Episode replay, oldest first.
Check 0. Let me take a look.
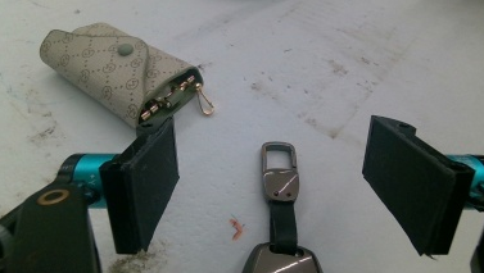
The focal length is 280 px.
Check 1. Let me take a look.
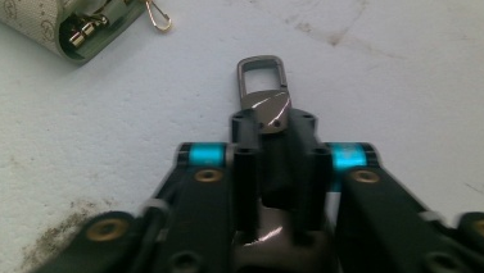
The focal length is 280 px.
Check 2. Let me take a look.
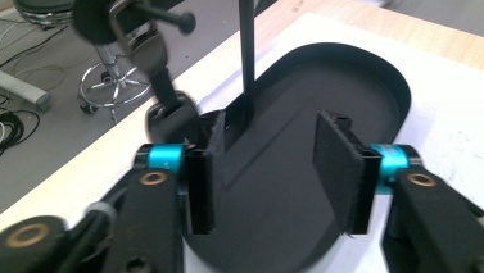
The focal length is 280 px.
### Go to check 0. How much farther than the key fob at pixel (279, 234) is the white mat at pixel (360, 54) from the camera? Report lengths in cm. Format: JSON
{"answer_cm": 11}

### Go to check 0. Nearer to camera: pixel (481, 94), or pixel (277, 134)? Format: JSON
{"answer": "pixel (277, 134)"}

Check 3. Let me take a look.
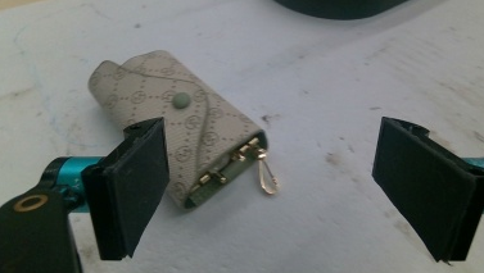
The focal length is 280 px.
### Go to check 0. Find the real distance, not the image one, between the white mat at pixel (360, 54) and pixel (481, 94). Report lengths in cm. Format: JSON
{"answer_cm": 10}

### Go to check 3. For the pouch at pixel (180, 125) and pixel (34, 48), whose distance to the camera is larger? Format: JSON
{"answer": "pixel (34, 48)"}

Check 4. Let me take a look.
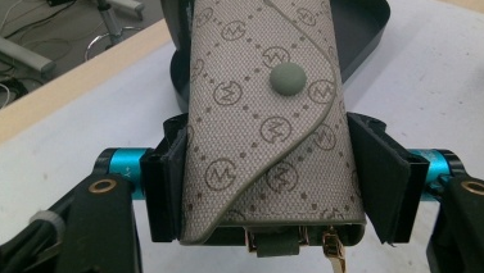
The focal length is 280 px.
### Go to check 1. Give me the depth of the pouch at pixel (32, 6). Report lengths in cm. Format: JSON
{"answer_cm": 12}

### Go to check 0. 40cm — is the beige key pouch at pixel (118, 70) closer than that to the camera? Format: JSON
{"answer": true}

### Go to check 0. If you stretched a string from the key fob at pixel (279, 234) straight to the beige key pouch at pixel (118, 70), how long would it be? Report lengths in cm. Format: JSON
{"answer_cm": 14}

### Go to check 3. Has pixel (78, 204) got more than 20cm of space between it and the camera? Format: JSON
{"answer": false}

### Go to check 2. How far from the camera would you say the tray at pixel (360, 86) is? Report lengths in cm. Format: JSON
{"answer_cm": 34}

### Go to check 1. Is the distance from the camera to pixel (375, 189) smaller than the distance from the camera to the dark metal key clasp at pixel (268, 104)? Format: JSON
{"answer": true}

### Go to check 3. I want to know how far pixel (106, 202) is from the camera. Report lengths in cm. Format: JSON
{"answer_cm": 7}

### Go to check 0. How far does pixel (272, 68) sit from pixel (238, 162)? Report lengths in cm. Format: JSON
{"answer_cm": 10}

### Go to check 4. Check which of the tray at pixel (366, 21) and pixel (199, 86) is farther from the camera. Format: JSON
{"answer": "tray at pixel (366, 21)"}

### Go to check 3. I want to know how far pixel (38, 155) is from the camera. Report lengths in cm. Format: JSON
{"answer_cm": 17}

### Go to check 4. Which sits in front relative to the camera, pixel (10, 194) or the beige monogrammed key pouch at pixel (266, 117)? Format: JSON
{"answer": "beige monogrammed key pouch at pixel (266, 117)"}

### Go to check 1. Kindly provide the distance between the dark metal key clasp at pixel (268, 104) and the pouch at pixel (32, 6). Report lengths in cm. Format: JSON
{"answer_cm": 11}

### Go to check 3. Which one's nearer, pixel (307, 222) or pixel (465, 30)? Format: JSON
{"answer": "pixel (307, 222)"}

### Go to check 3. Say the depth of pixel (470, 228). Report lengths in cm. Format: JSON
{"answer_cm": 7}

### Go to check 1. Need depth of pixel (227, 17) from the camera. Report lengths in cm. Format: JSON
{"answer_cm": 15}

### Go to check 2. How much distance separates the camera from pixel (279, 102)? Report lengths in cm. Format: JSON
{"answer_cm": 33}

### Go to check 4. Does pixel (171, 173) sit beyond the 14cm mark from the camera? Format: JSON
{"answer": false}

